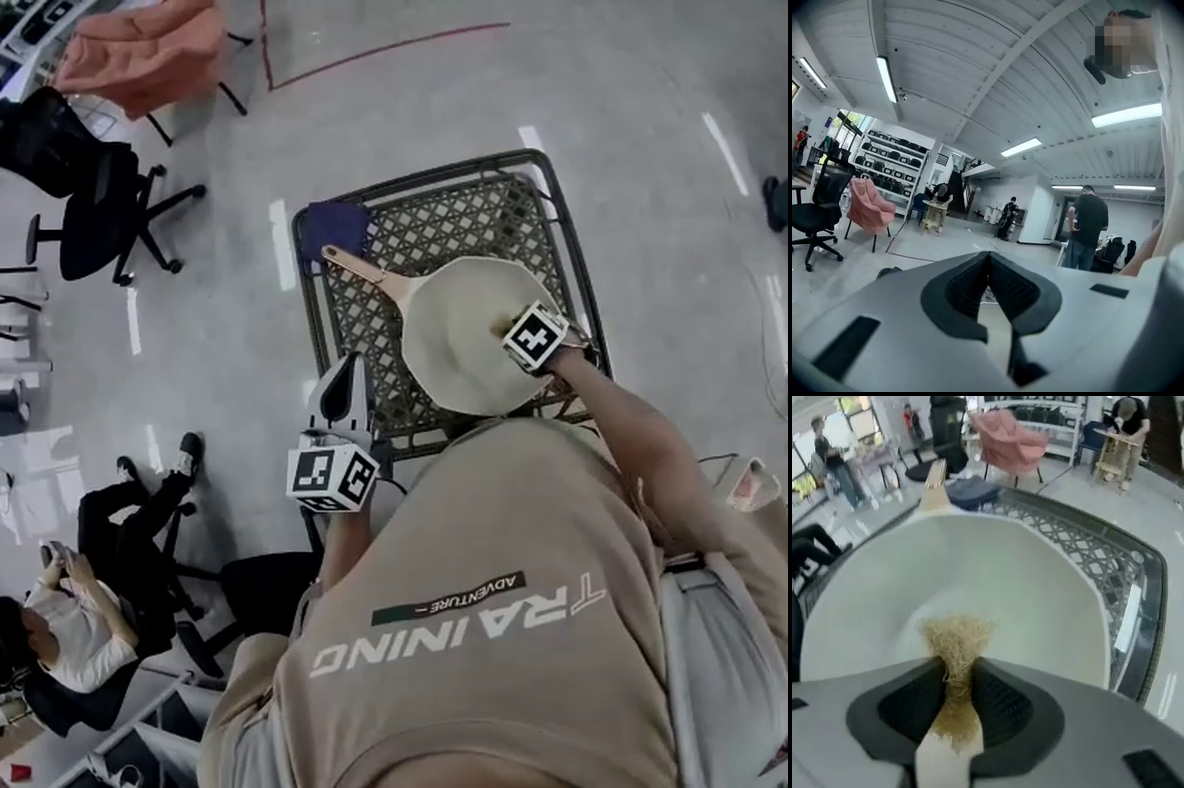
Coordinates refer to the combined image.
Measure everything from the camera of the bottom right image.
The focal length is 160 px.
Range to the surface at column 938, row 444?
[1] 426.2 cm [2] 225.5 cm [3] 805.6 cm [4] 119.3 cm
4
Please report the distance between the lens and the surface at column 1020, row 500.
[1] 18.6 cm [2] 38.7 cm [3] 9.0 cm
2
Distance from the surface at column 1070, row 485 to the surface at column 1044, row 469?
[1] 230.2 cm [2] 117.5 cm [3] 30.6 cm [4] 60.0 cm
4
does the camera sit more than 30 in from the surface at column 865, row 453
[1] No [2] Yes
2
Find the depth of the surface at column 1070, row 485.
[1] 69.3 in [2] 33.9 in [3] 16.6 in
1
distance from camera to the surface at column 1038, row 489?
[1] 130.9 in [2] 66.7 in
2
